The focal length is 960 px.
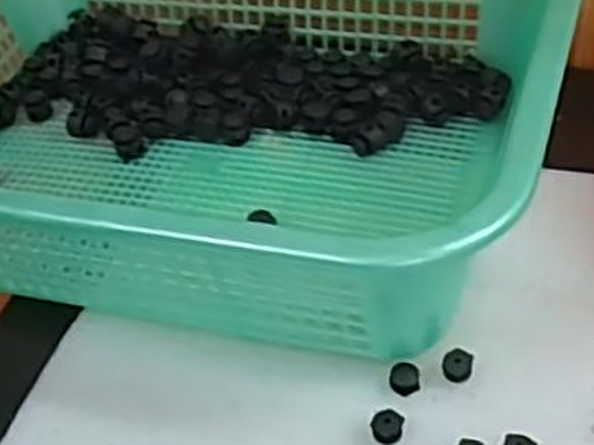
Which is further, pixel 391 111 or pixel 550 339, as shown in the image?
pixel 391 111

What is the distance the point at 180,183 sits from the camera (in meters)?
0.545

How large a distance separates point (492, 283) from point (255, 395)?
0.130 metres

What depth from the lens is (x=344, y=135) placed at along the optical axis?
554 millimetres

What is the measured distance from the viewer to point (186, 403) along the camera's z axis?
44.3 cm

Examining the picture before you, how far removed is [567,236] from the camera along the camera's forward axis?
49.6 cm

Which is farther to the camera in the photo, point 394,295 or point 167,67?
point 167,67

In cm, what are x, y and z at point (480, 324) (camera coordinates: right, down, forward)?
(8.7, 4.8, 45.4)

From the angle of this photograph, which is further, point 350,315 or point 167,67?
point 167,67

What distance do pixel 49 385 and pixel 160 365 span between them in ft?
0.176

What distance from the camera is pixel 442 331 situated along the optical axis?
0.436 meters

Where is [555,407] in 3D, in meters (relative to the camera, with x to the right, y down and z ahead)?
(0.112, 0.081, 0.415)

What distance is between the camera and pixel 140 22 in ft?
2.102

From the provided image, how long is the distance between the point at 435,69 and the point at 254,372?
0.233 meters

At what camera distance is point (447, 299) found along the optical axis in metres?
0.429

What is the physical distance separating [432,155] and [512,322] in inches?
4.83

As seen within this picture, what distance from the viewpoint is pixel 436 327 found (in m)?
0.430

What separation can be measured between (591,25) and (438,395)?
29.3 cm

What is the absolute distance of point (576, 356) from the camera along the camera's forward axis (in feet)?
1.433

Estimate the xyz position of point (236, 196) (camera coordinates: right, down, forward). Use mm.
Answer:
(-33, -14, 529)

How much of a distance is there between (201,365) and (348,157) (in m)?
0.159
